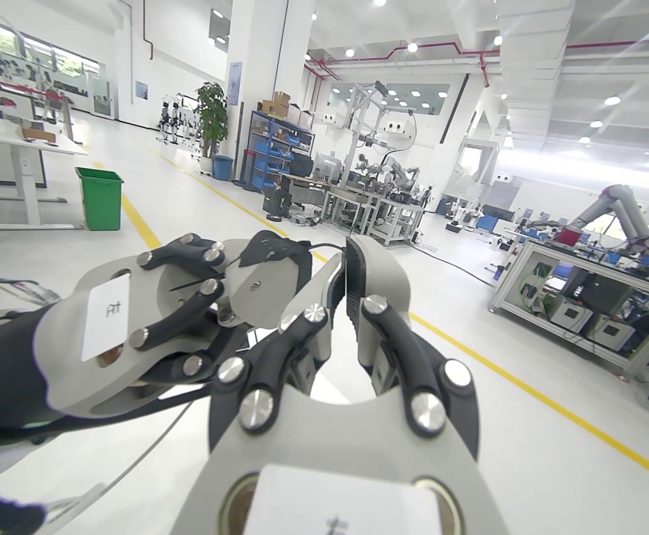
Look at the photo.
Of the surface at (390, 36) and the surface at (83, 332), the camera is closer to the surface at (83, 332).
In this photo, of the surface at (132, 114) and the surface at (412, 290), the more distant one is the surface at (132, 114).
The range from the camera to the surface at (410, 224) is 4.3 m.
